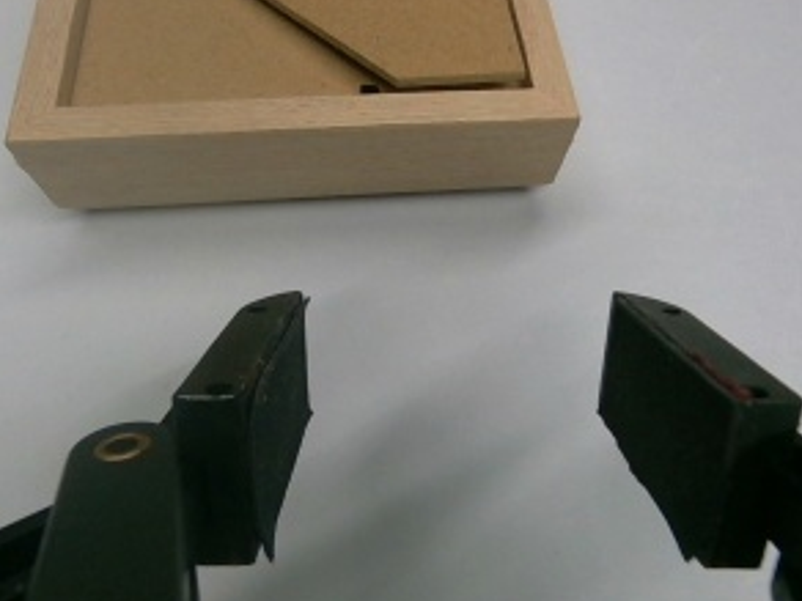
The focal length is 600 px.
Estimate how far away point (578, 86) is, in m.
0.176
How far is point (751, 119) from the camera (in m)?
0.176
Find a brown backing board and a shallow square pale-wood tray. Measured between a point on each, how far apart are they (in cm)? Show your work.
Brown backing board: at (424, 28), depth ≈ 13.5 cm
Shallow square pale-wood tray: at (168, 113), depth ≈ 12.2 cm
Gap across the image ≈ 5.8 cm
Depth gap = 13.5 − 12.2 = 1.3 cm
Distance = √(gap across the image² + depth gap²) = √(5.8² + 1.3²) = 5.9 cm
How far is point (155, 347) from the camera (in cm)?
13.2
